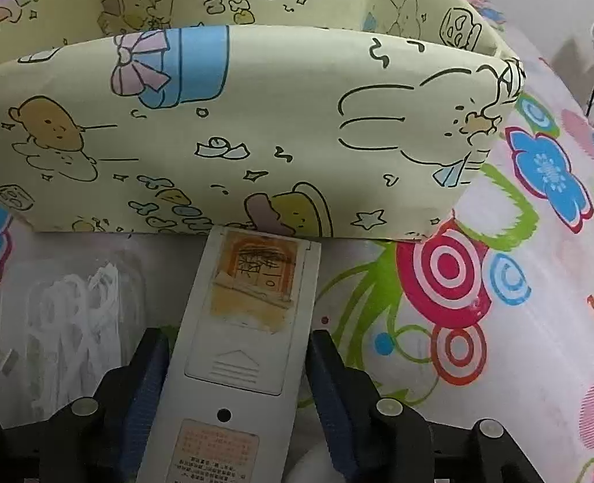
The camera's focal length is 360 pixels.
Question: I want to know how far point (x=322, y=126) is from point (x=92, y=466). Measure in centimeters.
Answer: Around 10.0cm, point to point.

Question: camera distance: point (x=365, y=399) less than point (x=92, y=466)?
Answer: No

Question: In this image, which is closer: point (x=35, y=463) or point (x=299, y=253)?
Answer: I'd say point (x=35, y=463).

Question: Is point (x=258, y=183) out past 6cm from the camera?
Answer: Yes

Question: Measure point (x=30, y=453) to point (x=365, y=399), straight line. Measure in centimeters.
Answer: That's roughly 8.2cm.

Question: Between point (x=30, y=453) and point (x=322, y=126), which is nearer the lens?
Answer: Point (x=30, y=453), by the look of it.

